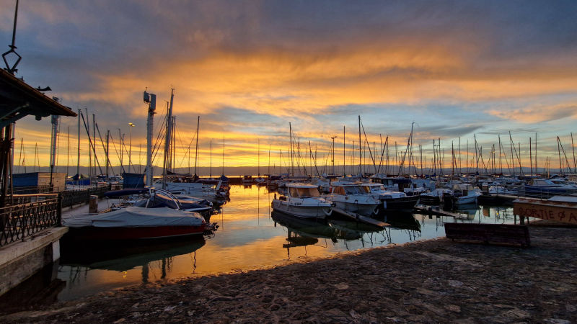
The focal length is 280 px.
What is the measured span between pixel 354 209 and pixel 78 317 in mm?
22271

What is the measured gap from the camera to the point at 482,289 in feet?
23.0

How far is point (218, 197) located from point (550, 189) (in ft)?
128

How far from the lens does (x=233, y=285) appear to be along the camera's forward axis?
7.98 metres

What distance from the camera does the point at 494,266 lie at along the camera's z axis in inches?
346

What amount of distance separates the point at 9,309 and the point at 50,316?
67.0 inches

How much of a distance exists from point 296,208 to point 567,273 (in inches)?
674

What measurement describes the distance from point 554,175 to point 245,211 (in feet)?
252

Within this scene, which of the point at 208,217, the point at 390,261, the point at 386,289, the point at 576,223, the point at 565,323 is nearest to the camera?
the point at 565,323

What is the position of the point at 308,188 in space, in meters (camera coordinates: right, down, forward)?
(1.79, 2.37, 25.00)

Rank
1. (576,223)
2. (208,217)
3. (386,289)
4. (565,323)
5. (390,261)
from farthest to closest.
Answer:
(208,217) → (576,223) → (390,261) → (386,289) → (565,323)

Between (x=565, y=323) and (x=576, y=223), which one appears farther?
(x=576, y=223)

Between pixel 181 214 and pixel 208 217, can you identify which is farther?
pixel 208 217

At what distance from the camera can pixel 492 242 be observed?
11367 mm

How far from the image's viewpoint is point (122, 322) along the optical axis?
5738 millimetres

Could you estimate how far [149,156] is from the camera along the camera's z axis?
25.5 meters

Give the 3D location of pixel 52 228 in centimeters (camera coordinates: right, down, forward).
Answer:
(-902, 255, 1059)

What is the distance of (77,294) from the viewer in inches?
340

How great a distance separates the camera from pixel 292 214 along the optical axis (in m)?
23.7

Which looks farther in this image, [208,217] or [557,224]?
[208,217]

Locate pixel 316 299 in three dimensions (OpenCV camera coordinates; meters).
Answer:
(0.69, 3.31, 6.68)

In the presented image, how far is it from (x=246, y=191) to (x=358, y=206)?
37447 mm

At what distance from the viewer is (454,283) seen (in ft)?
24.5
